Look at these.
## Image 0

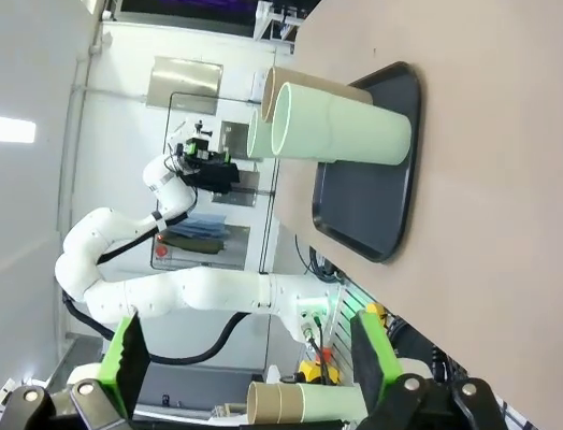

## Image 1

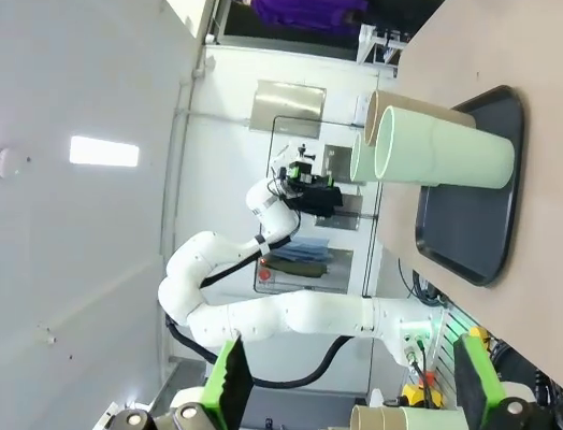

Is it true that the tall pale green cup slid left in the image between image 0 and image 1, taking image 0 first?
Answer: no
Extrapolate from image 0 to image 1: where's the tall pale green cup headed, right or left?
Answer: right
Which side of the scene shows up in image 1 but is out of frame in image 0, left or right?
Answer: left
